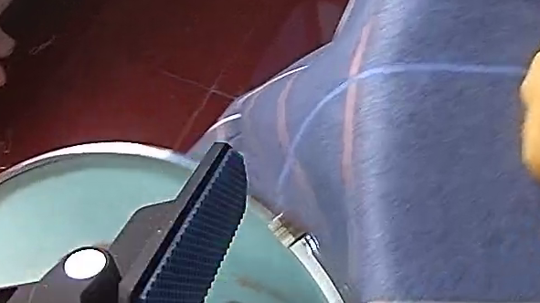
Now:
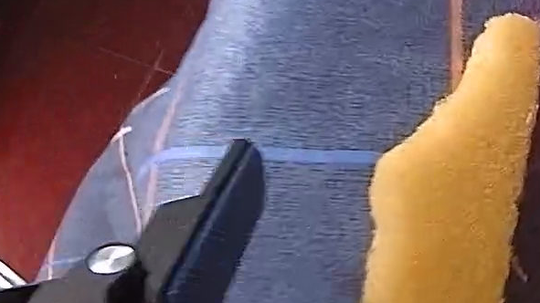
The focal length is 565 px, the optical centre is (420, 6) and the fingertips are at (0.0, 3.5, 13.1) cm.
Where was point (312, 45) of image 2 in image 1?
[471, 1]
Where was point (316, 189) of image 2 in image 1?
[484, 88]
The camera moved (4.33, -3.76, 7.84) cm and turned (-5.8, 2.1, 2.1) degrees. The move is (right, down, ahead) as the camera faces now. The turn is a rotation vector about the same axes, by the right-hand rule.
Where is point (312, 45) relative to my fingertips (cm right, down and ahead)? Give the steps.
In image 1: (471, 1)
Lens distortion: small
With the camera's turn undone = (471, 1) rotated by (5.8, -2.1, -2.1) degrees = (449, -58)
Disparity in x = 449 - 312 = 137 px
Pixels from centre = 449 - 420 = 29 px
Depth = (focal length * move right - pixels from centre * move ahead) / disparity = (565 * 4.33 - 29 * 7.84) / 137 = (2446.45 - 227.36) / 137 = 2219.09 / 137 = 16.2 cm
Right of the camera = (x - centre x) * depth / focal length = (312 - 420) * 16.2 / 565 = -3.1 cm
Down from the camera = (y - centre y) * depth / focal length = (45 - 6) * 16.2 / 565 = 1.1 cm
Offset = (right, down, depth) - fingertips = (-3.1, 1.1, 16.2) - (0.0, 3.5, 13.1) = (-3.1, -2.4, 3.1) cm
If I closed now, would that point be between the fingertips? no
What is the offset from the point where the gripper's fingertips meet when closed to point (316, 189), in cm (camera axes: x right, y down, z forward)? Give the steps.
In image 1: (484, 88)
Lens distortion: small
With the camera's turn undone = (484, 88) rotated by (5.8, -2.1, -2.1) degrees = (464, 28)
Disparity in y = 28 - 189 = -161 px
Pixels from centre = 28 - 6 = 22 px
Depth = (focal length * move down - pixels from centre * move ahead) / disparity = (565 * (-3.76) - 22 * 7.84) / (-161) = (-2124.4 - 172.48) / (-161) = -2296.88 / (-161) = 14.3 cm
Right of the camera: about -2.7 cm
Down from the camera: about 4.8 cm
Offset = (right, down, depth) - fingertips = (-2.7, 4.8, 14.3) - (0.0, 3.5, 13.1) = (-2.7, 1.3, 1.2) cm
If I closed now, would that point be between the fingertips? maybe
